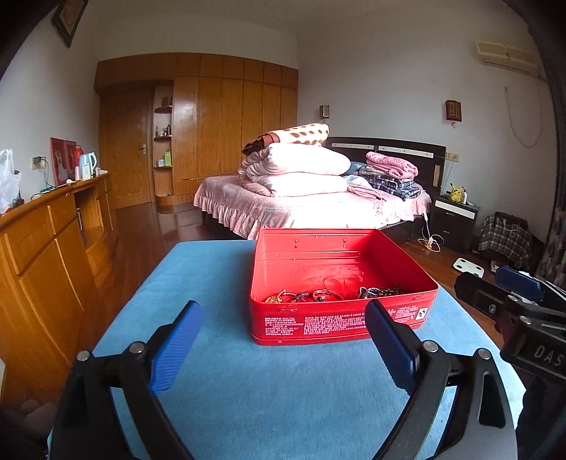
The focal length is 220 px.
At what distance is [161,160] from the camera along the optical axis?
283.5cm

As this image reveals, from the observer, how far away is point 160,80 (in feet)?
7.26

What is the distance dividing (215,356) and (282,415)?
0.10 m

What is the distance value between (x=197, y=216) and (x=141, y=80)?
7.735 ft

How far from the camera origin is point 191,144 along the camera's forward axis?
288.4 cm

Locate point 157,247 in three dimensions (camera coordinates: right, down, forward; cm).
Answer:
(-112.3, 5.3, 172.2)

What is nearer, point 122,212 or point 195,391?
point 195,391

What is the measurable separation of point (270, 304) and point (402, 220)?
1769 mm

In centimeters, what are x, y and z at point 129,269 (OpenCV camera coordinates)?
(-115.4, 21.2, 133.0)

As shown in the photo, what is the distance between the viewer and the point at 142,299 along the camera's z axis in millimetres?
297

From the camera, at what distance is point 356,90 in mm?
2501

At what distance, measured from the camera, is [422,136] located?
77.12 inches

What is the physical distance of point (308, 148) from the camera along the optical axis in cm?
124.1

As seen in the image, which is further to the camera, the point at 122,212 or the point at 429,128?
the point at 122,212

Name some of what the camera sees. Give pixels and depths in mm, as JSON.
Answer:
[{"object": "blue desk", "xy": [226, 283], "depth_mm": 361}, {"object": "red tin", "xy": [339, 320], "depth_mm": 228}]

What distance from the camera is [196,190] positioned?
318.3 cm

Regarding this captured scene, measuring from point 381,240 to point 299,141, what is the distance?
1.01 metres

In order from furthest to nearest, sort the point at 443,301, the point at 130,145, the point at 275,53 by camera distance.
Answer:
1. the point at 275,53
2. the point at 130,145
3. the point at 443,301
